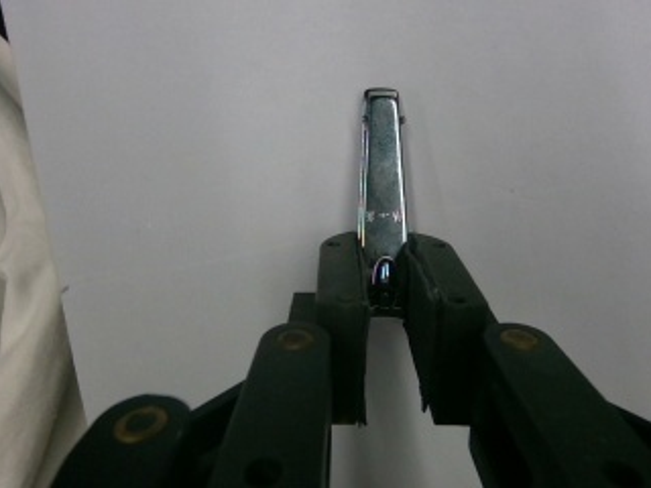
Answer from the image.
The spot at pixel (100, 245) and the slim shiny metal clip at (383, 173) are 7.6 centimeters apart.
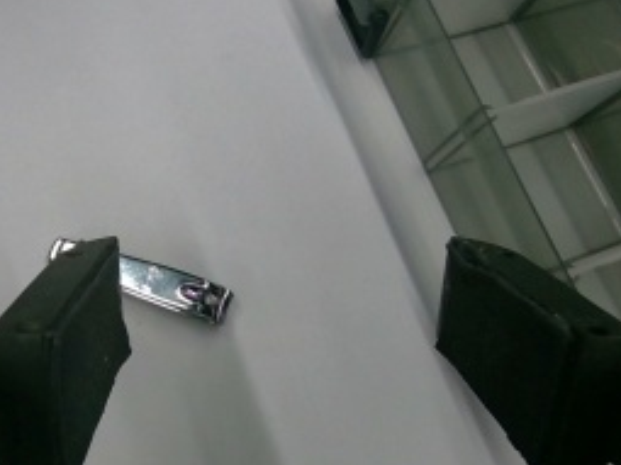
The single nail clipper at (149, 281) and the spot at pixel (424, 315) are 9.0 centimeters apart.
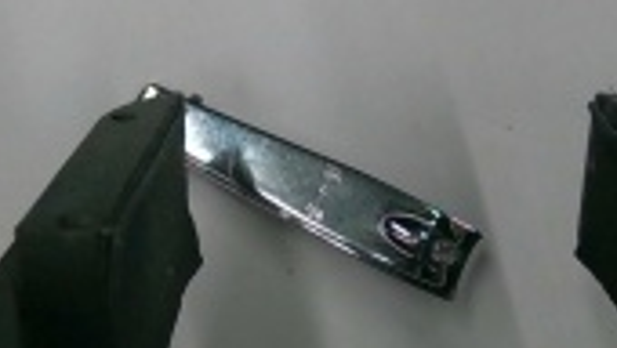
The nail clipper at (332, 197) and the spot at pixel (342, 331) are 2.2 centimeters apart.
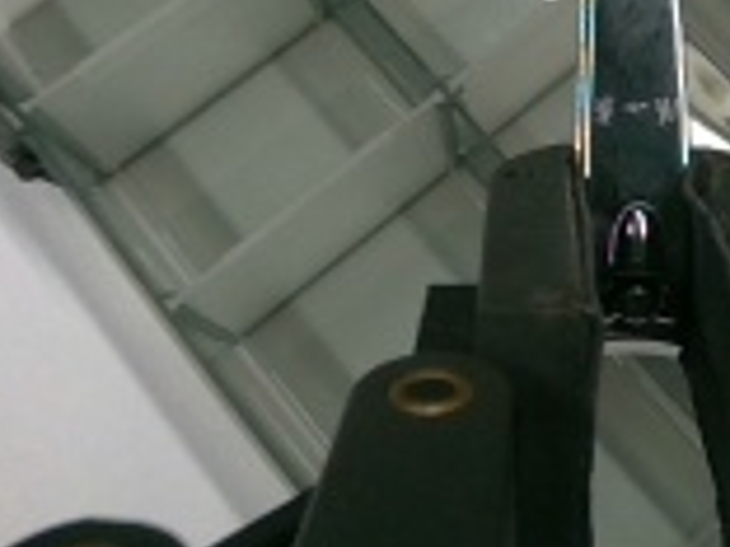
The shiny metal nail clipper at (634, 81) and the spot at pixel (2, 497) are 18.1 centimeters apart.
